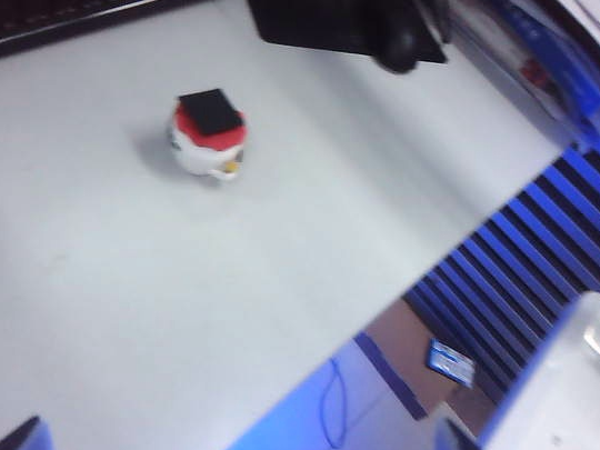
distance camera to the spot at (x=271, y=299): 35 centimeters
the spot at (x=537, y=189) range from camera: 102 centimeters
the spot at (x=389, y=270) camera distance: 40 centimeters
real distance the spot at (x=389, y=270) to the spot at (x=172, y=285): 17 centimeters
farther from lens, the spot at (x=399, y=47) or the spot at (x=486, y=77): the spot at (x=486, y=77)
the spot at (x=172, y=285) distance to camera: 32 centimeters
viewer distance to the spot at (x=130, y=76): 41 centimeters
